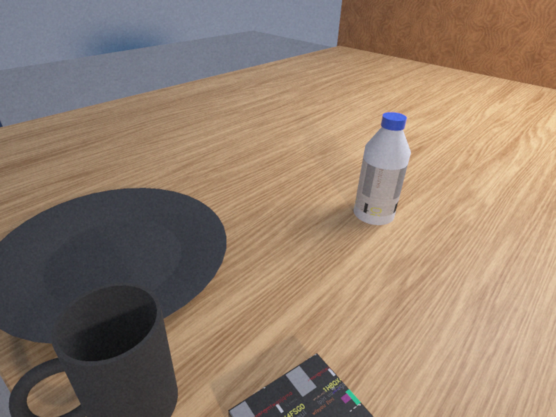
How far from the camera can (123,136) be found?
75.2 centimetres

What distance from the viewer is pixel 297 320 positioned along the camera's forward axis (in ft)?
1.299

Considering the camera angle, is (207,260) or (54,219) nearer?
(207,260)

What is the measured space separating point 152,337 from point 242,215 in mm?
303

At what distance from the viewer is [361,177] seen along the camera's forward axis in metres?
0.522

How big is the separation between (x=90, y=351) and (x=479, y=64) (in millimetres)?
1356

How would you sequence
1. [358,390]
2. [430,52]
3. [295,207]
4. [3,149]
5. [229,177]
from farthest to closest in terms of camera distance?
1. [430,52]
2. [3,149]
3. [229,177]
4. [295,207]
5. [358,390]

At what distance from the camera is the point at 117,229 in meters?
0.504

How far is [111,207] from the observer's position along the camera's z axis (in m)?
0.531

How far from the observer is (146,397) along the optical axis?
27.2 centimetres

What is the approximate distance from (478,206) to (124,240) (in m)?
0.516

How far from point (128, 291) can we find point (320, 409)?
17.3 centimetres

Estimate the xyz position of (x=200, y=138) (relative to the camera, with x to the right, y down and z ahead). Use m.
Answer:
(-0.154, -0.139, 0.757)

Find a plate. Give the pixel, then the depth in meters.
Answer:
(105, 252), 0.465 meters

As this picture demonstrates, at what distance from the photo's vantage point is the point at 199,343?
0.369 m

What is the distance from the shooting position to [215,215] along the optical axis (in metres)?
0.506

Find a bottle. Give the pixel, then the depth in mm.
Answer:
(383, 172), 491 mm

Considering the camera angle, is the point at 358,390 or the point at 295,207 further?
the point at 295,207

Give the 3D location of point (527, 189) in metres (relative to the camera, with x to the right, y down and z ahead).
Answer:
(0.417, -0.032, 0.636)
